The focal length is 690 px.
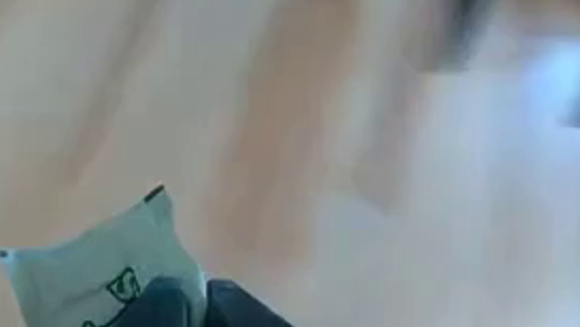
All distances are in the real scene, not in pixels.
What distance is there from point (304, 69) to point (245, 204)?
0.08 meters

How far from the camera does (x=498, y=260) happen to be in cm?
32.8

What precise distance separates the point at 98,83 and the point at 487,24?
0.822ft

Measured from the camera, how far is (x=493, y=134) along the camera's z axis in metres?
0.37

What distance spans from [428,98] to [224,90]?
0.386 feet

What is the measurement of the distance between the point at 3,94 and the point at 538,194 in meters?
0.27

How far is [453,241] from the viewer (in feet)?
1.03

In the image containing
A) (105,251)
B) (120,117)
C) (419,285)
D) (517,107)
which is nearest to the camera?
(105,251)

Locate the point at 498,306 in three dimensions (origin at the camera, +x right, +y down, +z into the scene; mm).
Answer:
(86, 61, 314)

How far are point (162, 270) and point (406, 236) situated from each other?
0.675ft

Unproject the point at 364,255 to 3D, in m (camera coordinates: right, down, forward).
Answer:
(0.027, 0.036, 0.279)

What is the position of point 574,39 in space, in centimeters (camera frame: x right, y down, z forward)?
(16.8, -7.4, 46.8)

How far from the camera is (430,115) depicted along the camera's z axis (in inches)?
13.54

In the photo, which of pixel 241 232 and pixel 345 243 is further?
pixel 345 243

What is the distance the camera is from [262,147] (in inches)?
10.62

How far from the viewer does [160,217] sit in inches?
4.17

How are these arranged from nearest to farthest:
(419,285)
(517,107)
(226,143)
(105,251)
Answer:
1. (105,251)
2. (226,143)
3. (419,285)
4. (517,107)

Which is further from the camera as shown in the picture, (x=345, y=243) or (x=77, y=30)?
(x=345, y=243)

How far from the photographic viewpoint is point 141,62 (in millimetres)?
251

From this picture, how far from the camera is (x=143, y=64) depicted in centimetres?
25.1

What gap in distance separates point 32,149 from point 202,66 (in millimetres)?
83

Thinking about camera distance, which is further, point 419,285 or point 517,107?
point 517,107

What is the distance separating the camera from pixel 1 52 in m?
0.22
